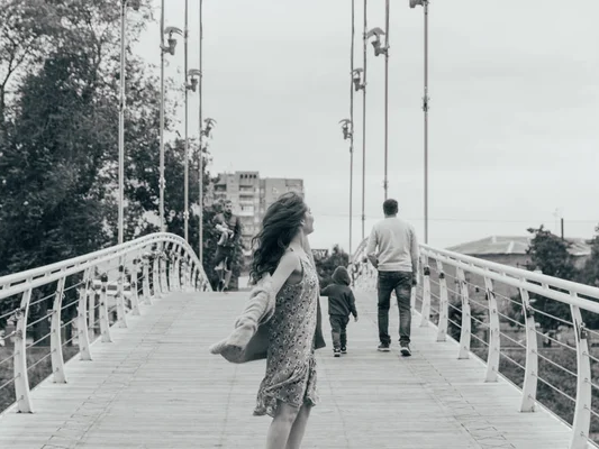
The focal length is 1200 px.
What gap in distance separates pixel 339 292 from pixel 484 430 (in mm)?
4383

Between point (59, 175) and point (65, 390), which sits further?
point (59, 175)

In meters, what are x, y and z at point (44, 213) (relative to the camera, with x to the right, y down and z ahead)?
(-7.91, -0.33, 37.00)

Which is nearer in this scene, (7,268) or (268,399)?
(268,399)

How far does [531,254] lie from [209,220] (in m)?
30.4

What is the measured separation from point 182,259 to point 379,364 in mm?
14117

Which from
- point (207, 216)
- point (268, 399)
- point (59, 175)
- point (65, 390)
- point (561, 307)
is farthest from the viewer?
point (561, 307)

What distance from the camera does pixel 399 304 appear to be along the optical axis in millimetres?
12208

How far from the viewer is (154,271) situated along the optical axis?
64.0ft

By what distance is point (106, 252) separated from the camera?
12.7 meters

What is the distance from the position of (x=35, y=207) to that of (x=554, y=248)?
3980cm

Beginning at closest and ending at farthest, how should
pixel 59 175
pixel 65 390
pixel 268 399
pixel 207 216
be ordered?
1. pixel 268 399
2. pixel 65 390
3. pixel 59 175
4. pixel 207 216

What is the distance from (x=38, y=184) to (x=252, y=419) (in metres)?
29.3

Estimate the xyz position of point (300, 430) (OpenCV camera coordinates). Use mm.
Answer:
(6, 1030, 5973)

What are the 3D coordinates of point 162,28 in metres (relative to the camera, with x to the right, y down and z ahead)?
(-3.42, -4.89, 29.79)

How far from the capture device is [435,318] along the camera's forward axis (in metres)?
52.2

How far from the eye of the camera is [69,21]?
122 ft

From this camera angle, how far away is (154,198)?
4307cm

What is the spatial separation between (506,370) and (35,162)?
68.0 ft

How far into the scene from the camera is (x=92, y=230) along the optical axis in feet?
122

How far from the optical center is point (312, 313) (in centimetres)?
600

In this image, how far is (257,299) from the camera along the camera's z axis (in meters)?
5.69
